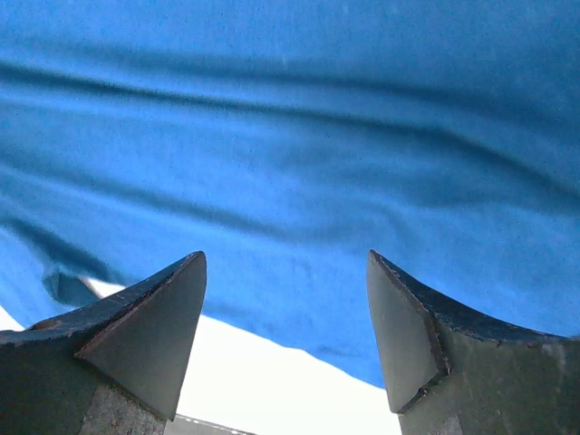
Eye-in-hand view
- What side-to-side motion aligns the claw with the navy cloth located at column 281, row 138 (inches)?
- left 0.1 inches
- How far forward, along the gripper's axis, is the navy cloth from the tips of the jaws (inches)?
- 2.2 inches
